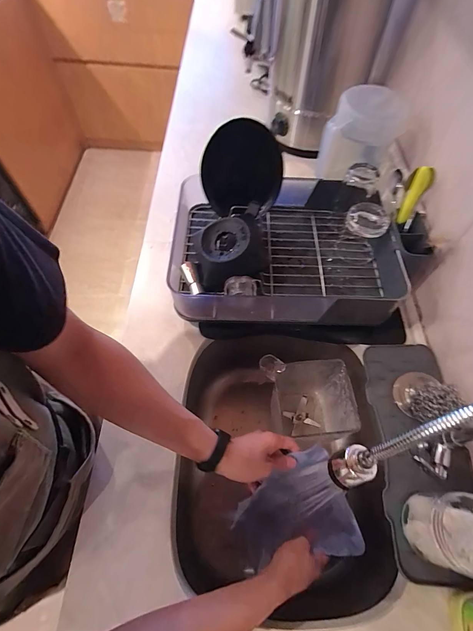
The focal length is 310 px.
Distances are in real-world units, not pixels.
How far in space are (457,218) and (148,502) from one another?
2.280 ft

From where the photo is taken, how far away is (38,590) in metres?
0.425

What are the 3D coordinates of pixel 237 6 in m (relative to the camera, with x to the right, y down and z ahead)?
(0.007, -1.222, 1.319)

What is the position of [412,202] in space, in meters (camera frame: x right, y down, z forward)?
(0.353, -0.223, 0.619)

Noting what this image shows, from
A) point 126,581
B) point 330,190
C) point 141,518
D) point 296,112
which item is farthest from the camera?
point 296,112

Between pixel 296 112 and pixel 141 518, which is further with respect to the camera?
pixel 296 112

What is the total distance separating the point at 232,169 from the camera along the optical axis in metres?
0.697

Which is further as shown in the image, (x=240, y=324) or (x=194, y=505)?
(x=194, y=505)

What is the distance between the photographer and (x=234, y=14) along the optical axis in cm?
135.1

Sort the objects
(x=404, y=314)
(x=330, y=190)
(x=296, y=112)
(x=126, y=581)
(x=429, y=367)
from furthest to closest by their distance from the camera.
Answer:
(x=296, y=112)
(x=330, y=190)
(x=404, y=314)
(x=429, y=367)
(x=126, y=581)

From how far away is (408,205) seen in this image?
0.626 meters

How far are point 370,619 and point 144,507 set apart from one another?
344mm

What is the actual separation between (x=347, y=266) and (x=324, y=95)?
896mm

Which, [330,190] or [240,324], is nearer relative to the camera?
[240,324]

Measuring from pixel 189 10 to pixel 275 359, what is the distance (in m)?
1.872

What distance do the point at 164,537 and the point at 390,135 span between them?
0.782 m

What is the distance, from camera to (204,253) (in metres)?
0.577

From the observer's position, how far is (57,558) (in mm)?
446

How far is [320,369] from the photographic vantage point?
615 millimetres

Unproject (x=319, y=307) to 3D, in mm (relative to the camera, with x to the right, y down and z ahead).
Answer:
(149, -12, 545)

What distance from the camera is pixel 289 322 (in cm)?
57.2

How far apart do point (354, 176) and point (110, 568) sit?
2.497 ft

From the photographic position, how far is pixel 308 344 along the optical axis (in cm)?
64.1
